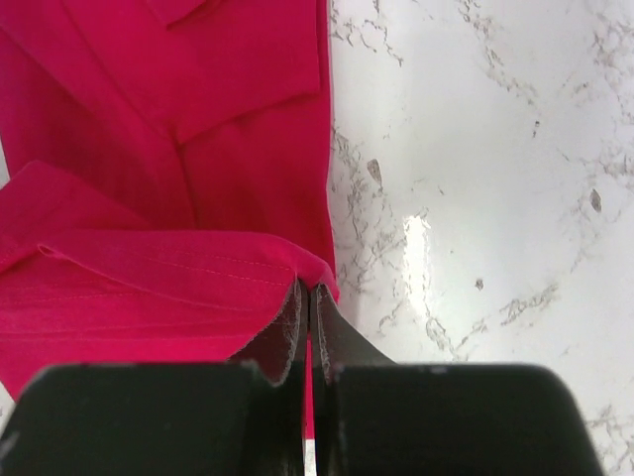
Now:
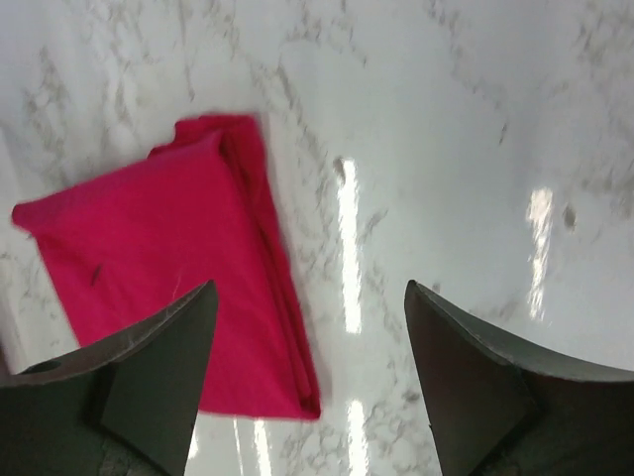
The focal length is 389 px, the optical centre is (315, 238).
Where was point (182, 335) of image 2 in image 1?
on the gripper
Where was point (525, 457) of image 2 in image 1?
on the gripper
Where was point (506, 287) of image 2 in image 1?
[545, 271]
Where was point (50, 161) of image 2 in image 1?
out of view
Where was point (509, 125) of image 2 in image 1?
[540, 120]
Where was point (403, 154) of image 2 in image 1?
[443, 152]
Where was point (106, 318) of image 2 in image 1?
hidden
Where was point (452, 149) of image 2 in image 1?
[490, 144]
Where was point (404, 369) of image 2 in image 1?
hidden
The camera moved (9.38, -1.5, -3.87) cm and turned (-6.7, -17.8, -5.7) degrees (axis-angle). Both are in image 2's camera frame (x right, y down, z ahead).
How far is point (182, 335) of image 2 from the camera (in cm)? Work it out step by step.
In image 1: it moves with the camera, so can't triangulate
Depth by eye ≈ 11.1 cm
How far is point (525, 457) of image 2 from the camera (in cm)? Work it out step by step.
In image 1: it moves with the camera, so can't triangulate
Depth by eye ≈ 6.8 cm
